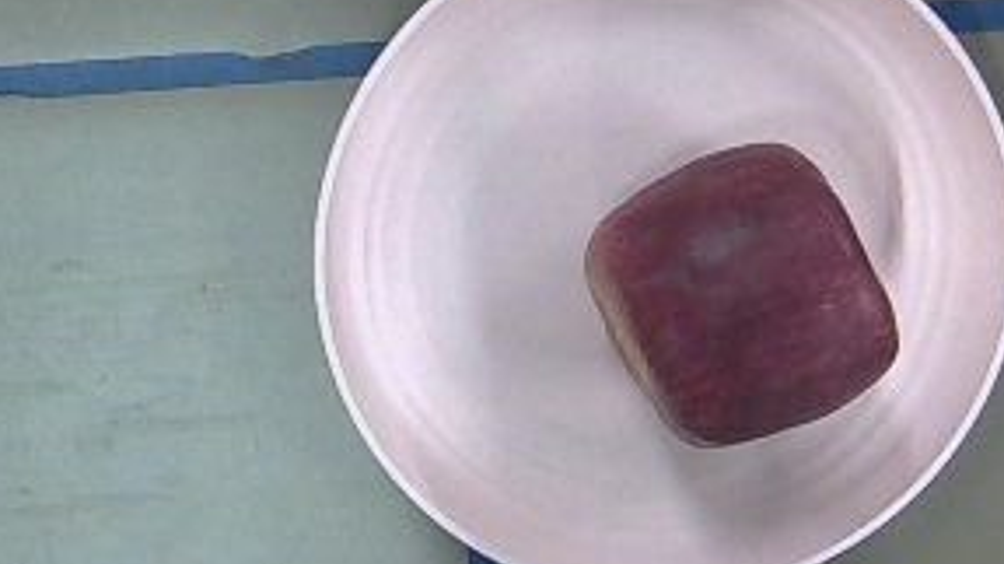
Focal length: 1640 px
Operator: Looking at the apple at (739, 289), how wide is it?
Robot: 6.6 centimetres or so.
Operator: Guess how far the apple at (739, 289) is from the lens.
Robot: Depth: 40.1 centimetres.
